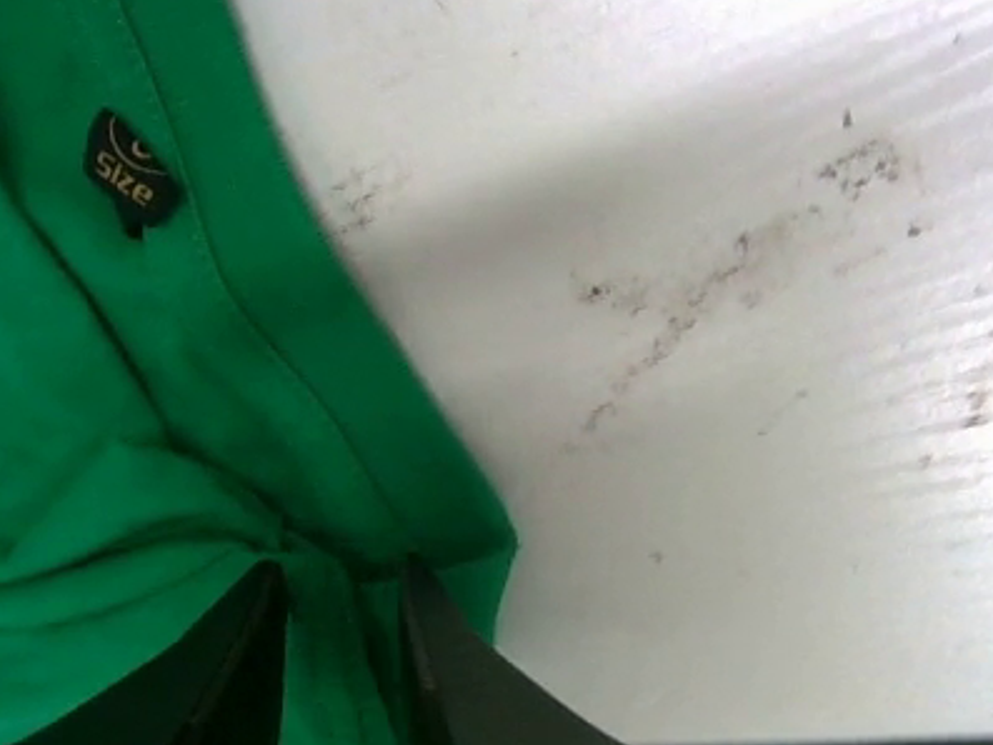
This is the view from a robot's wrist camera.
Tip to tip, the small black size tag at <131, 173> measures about 2 cm.
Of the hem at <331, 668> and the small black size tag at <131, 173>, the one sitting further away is the hem.
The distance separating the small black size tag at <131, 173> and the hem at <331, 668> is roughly 9 cm.
